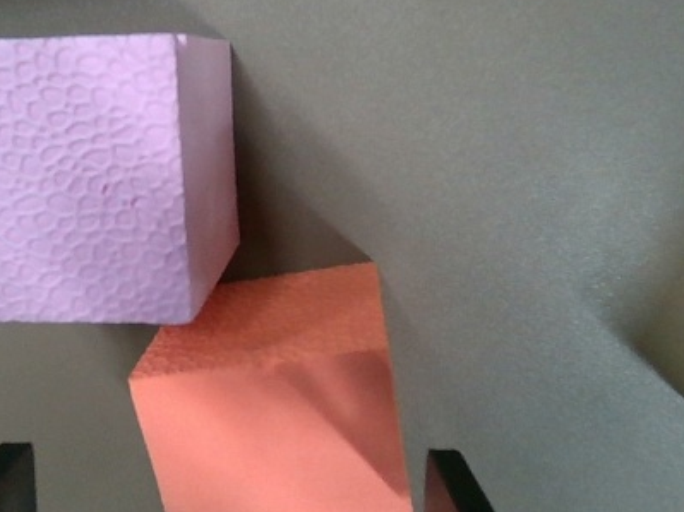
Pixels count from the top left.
Do you know how far the fingertips are from the orange block @ (264, 404)?
a: 0.7 cm b: 1.8 cm c: 1.1 cm d: 3.0 cm
d
Is the separation between the pale lilac block @ (67, 163) and the tool tip below 4 cm?
a: No b: Yes
a
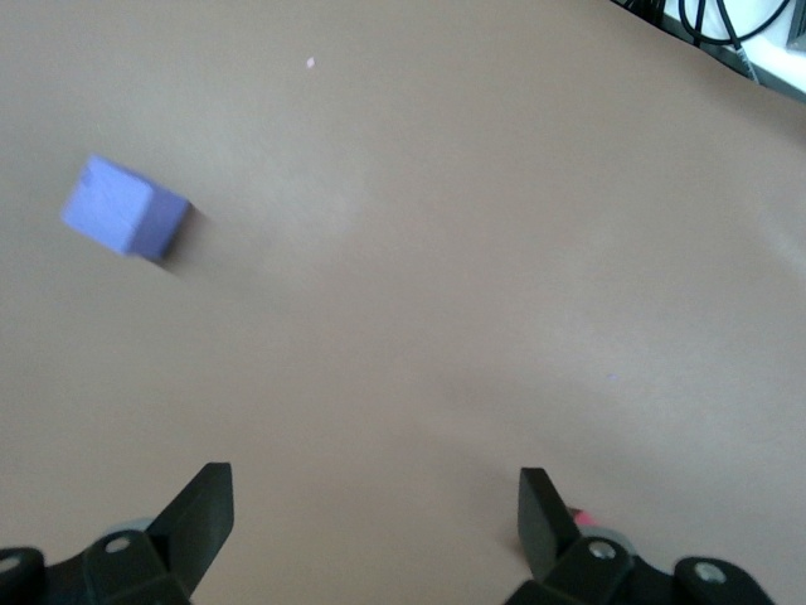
Do you know how far the fingertips are from the purple block @ (116, 207)?
a: 324.9 cm b: 74.4 cm c: 35.6 cm d: 155.5 cm
c
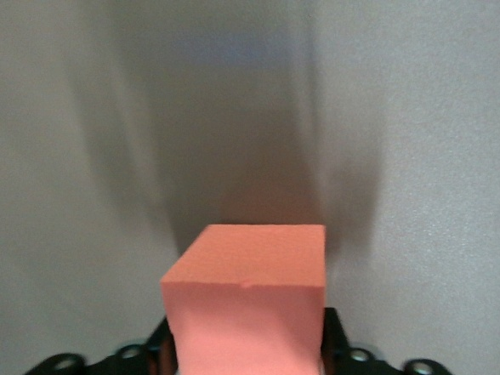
Do you know how far the fingertips are from the orange block @ (244, 291)?
a: 6.3 cm b: 11.4 cm
a
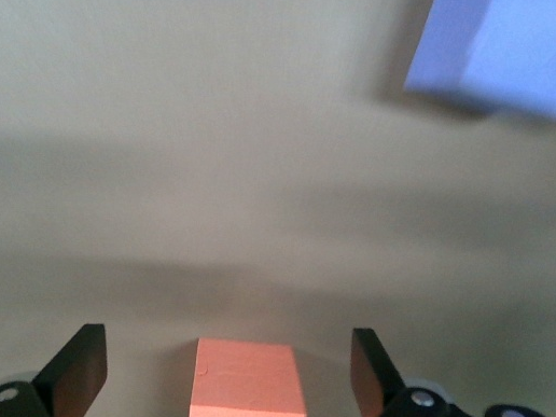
Do you know how far the fingertips are from the orange block @ (246, 402)?
a: 6.1 cm b: 12.7 cm
a
